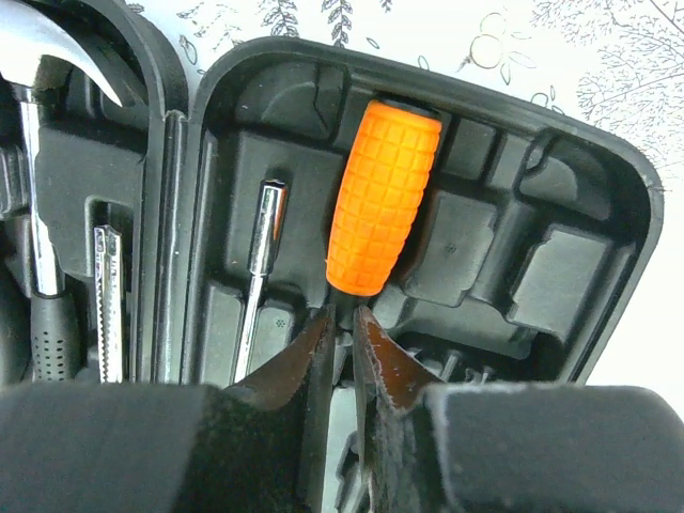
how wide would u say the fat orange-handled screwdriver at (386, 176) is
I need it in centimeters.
I'd put it at 2.5 cm.
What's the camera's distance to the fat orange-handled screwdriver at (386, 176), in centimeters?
It's 12.5 cm away.
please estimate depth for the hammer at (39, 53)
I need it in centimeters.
Roughly 12.7 cm from the viewpoint.
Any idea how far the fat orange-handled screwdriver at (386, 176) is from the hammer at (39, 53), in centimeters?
They're about 11.3 cm apart.
